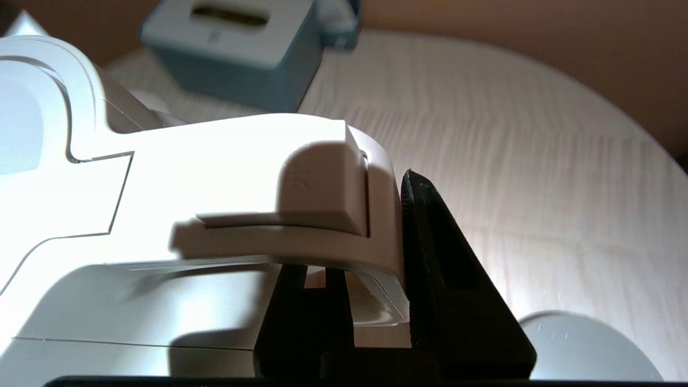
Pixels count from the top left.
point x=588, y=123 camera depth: 390 millimetres
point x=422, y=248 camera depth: 89 millimetres
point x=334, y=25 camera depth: 416 millimetres
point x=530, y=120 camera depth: 394 millimetres
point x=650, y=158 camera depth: 374 millimetres
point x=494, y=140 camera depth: 386 millimetres
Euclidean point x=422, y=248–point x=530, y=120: 373 millimetres
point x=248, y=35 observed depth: 344 millimetres
